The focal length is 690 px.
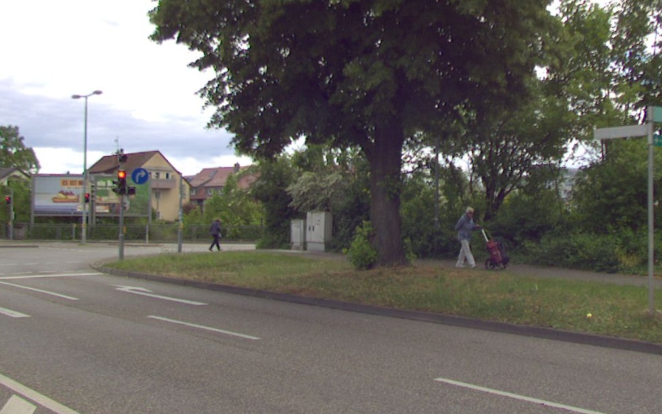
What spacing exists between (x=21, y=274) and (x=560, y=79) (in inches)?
613

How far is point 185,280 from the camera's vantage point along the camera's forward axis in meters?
16.3

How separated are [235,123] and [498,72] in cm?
549

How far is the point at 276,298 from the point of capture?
1265 centimetres

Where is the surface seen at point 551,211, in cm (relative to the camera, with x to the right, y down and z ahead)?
(609, 10, 1873)

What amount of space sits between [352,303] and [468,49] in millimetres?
5339

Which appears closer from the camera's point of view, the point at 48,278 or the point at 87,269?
the point at 48,278

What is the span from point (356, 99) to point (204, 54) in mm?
4650

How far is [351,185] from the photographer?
25.2 metres

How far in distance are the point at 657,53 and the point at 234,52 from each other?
12495 millimetres

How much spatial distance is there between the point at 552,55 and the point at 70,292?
10.1 metres

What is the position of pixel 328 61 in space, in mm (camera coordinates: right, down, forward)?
(-48, -2942, 14386)

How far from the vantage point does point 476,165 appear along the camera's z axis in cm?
2227

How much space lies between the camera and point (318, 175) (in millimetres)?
25588

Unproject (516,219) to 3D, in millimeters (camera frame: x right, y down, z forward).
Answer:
(5169, 332, 18982)

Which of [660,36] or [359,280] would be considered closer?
[359,280]

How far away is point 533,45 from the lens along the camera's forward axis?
43.4ft

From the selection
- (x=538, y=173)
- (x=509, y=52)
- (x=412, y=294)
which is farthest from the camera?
(x=538, y=173)

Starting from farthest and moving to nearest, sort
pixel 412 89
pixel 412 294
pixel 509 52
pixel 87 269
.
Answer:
pixel 87 269
pixel 412 89
pixel 509 52
pixel 412 294

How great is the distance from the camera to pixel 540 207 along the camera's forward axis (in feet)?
64.2

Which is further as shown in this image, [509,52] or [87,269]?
[87,269]

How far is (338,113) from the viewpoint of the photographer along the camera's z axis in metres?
14.9

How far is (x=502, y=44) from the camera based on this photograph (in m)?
12.7
